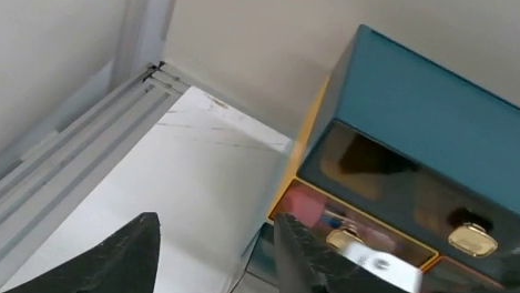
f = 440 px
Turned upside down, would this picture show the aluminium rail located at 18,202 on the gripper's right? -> yes
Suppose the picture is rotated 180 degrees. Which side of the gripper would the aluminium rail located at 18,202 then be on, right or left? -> right
